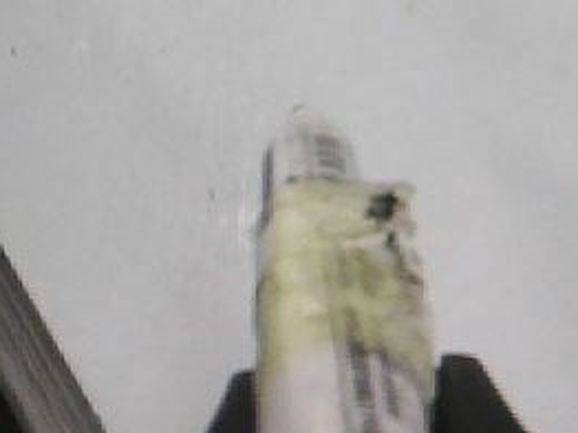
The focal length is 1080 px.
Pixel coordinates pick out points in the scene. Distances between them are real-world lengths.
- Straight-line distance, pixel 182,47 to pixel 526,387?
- 15.0 cm
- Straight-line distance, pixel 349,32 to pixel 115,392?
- 12.3 cm
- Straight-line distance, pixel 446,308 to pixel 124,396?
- 9.7 cm
